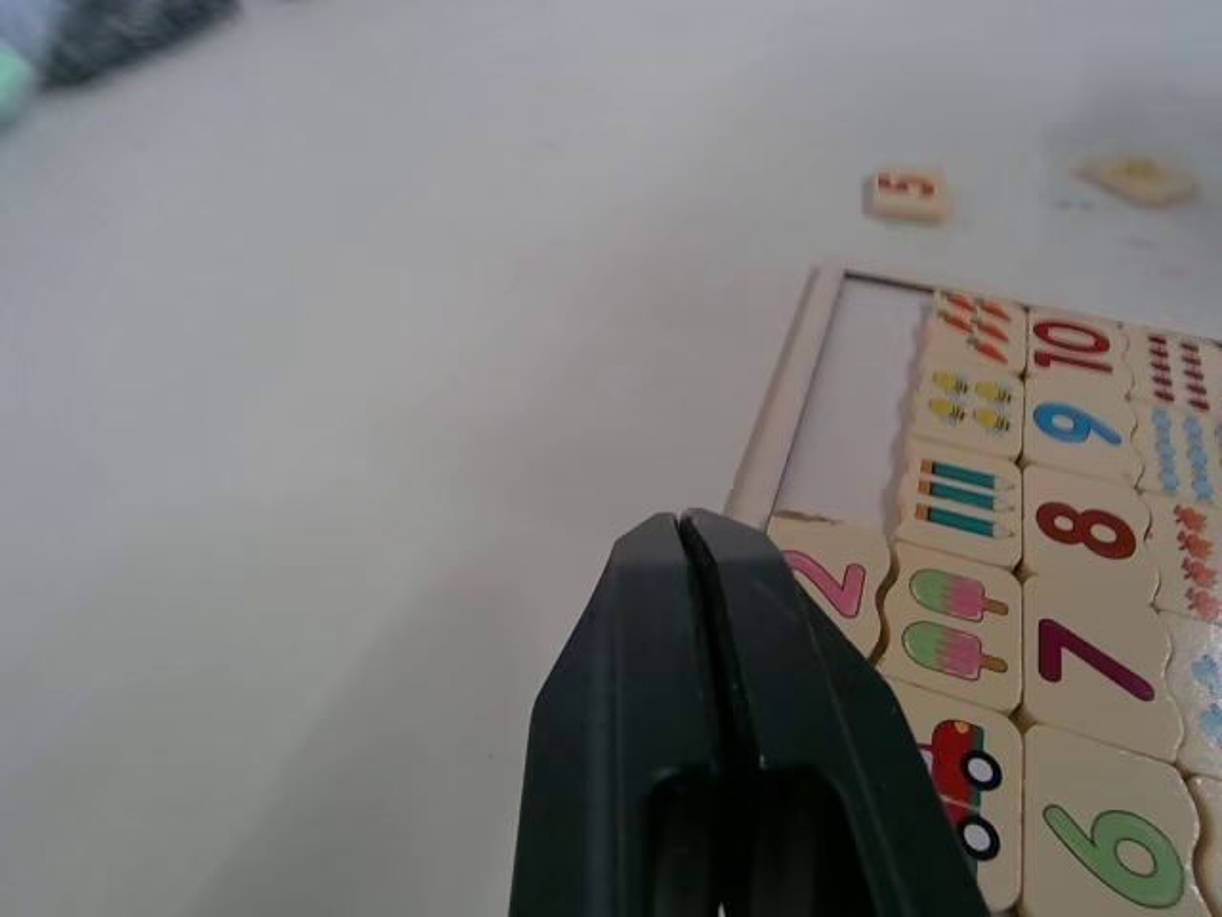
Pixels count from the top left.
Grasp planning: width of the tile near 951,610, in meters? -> 0.027 m
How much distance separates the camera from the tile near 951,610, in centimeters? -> 15.6 cm
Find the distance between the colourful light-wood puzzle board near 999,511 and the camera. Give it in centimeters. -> 17.5 cm
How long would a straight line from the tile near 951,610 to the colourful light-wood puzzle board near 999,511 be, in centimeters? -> 3.3 cm
